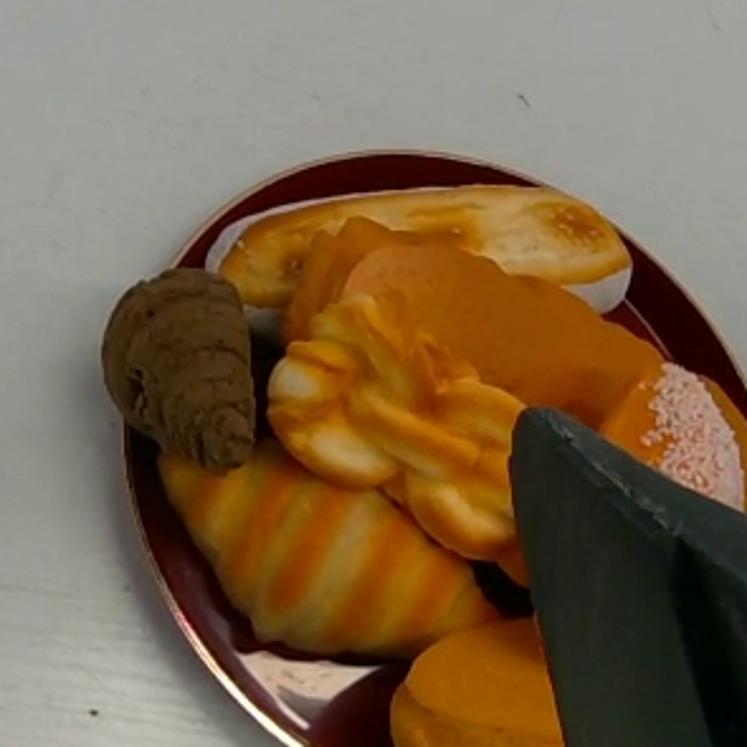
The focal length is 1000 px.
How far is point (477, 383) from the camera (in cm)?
37.4
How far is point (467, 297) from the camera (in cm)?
39.7
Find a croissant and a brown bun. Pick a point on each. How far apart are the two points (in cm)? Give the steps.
Croissant: pixel (317, 548), depth: about 36.3 cm
Brown bun: pixel (183, 365), depth: about 35.0 cm
Difference in the image plane: about 8.3 cm
Depth difference = 36.3 - 35.0 = 1.3 cm
Distance = sqrt(difference in the image plane^2 + depth difference^2) = sqrt(8.3^2 + 1.3^2) = 8.4 cm
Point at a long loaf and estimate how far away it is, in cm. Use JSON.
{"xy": [492, 224], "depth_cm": 45.8}
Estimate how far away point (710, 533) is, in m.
0.095
